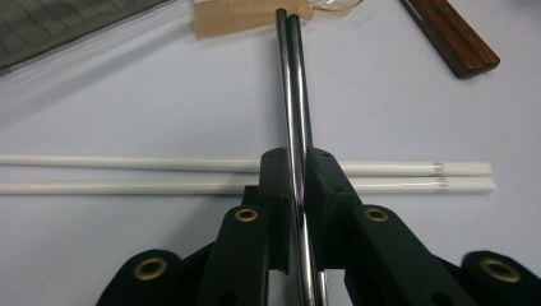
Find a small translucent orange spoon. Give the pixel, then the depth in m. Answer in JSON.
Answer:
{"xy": [235, 17], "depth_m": 0.171}

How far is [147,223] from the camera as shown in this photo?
0.12 meters

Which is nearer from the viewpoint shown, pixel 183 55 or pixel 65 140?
pixel 65 140

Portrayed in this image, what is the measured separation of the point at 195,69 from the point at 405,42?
6.05 inches

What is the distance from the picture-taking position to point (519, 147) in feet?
0.56

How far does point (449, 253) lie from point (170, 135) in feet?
0.48

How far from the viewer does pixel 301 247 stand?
95 mm

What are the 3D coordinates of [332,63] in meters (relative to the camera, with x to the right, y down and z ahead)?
(0.040, -0.059, 0.181)

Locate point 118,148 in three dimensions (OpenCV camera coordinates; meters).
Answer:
(-0.072, -0.002, 0.130)

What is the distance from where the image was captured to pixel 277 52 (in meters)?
0.18

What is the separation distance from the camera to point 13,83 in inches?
5.44

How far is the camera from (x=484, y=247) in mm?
132

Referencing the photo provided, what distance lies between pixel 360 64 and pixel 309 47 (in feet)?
0.12

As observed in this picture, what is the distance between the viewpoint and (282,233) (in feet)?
0.25

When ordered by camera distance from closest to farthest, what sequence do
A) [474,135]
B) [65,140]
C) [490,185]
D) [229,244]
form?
[229,244] → [65,140] → [490,185] → [474,135]

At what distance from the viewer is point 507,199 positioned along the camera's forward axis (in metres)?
0.15

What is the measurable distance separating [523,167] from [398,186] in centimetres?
8.9
